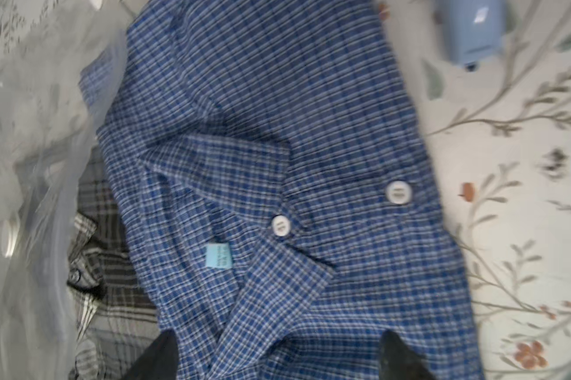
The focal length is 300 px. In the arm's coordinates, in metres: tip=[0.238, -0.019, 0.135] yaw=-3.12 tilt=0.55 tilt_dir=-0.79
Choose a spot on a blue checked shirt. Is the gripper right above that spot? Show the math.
Blue checked shirt: at (263, 122)
Spot straight below the gripper: (347, 256)
Offset right in the picture ≈ -0.060 m
Offset up in the picture ≈ 0.079 m
Picture right, in the arm's axes = (cos(yaw), sin(yaw)) = (cos(-3.12), sin(-3.12)) = (-1.000, -0.022)
Picture up, in the arm's axes = (-sin(yaw), cos(yaw)) = (0.022, -1.000)
Move = offset right · picture right + offset up · picture up = -0.060 · (-1.000, -0.022) + 0.079 · (0.022, -1.000) = (0.062, -0.078) m
New position = tip + move = (0.238, -0.019) + (0.062, -0.078) = (0.300, -0.097) m
Length of the move = √(0.062² + (-0.078)²) = 0.100 m
Lined up (within 0.02 m)? 0.100 ≥ 0.02, so no
